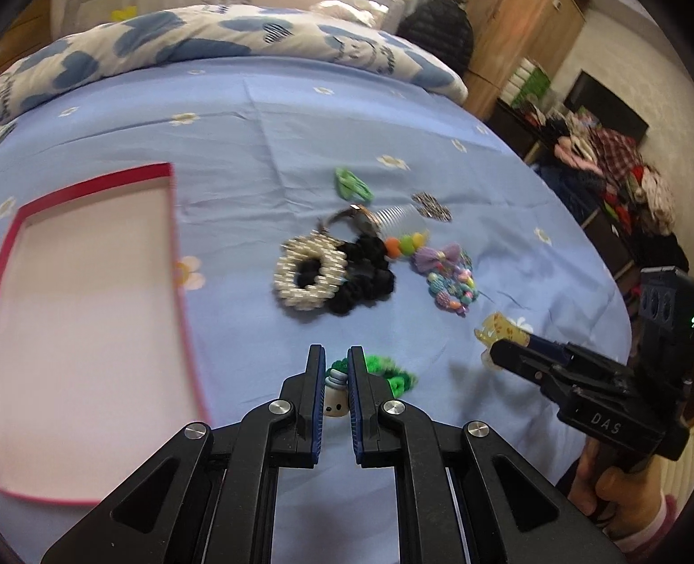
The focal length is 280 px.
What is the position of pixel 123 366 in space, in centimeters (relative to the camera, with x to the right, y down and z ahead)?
(-14.7, 5.6, 13.2)

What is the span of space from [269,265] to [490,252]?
0.279 m

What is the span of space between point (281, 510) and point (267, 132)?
0.420 meters

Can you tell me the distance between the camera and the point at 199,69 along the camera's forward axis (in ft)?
1.522

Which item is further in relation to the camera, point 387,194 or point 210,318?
point 387,194

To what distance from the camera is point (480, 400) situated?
0.637ft

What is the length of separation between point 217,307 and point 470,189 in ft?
1.452

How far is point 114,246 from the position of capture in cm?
17.7

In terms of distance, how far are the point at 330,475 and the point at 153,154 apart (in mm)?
379

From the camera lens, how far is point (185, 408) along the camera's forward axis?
13.4 cm

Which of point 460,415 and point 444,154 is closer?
point 460,415

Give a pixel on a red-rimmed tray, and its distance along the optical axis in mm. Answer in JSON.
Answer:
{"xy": [175, 258], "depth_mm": 193}

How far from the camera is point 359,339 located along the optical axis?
0.667ft

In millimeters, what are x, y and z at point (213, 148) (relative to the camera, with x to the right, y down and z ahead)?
(-166, -169, 290)

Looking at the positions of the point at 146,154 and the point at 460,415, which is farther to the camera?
the point at 146,154

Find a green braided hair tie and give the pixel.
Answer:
(385,370)

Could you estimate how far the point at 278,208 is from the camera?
26.3cm

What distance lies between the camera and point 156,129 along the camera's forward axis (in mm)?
285

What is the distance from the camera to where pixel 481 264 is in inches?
12.37
